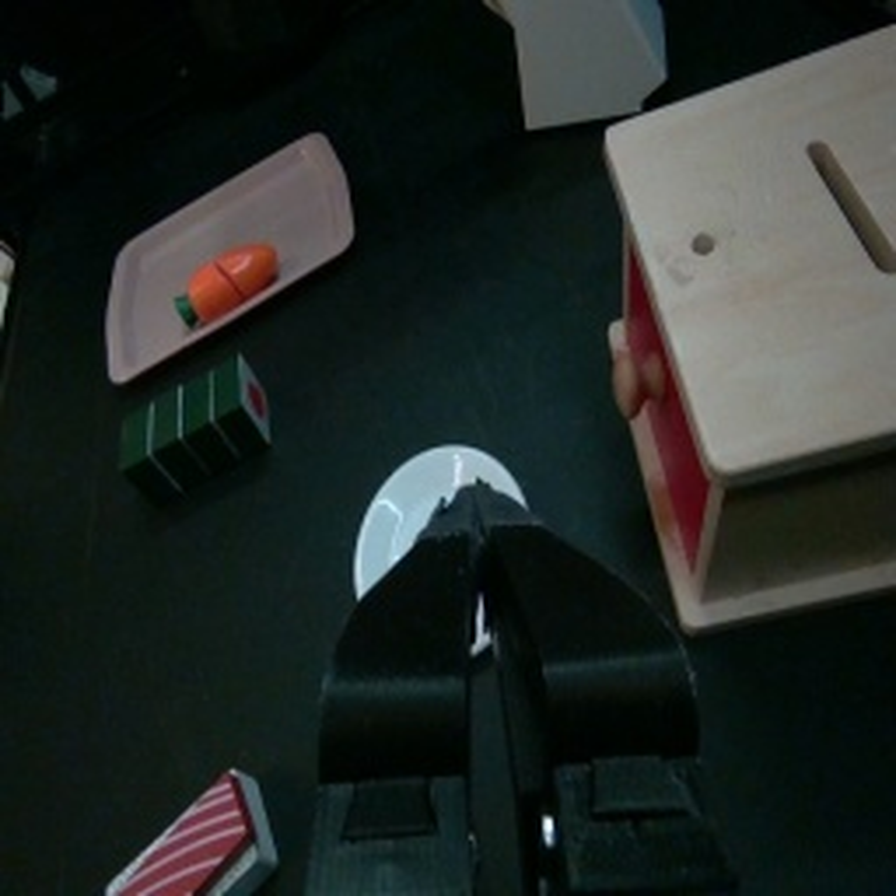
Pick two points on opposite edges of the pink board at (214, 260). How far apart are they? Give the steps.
Physical size ≈ 23.2 cm
Edge pixels: (105, 326), (345, 182)
Size in the image = √((345 - 105)² + (326 - 182)²) = 280 px
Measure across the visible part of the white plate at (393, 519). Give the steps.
Physical size ≈ 8.7 cm
Edge pixels: (359, 543), (498, 462)
Size in the image = √((498 - 359)² + (543 - 462)²) = 161 px
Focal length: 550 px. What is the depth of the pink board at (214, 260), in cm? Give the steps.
Distance = focal length · physical size / size in the image = 550 · 23.2 / 280 = 45.6 cm
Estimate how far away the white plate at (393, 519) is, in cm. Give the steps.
Distance = focal length · physical size / size in the image = 550 · 8.7 / 161 = 29.7 cm
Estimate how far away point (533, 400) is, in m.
0.333
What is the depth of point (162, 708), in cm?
31.3
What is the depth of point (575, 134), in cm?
42.9
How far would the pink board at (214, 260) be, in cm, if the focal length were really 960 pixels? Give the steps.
Distance = focal length · physical size / size in the image = 960 · 23.2 / 280 = 79.5 cm
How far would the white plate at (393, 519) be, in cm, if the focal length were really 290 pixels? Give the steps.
Distance = focal length · physical size / size in the image = 290 · 8.7 / 161 = 15.7 cm
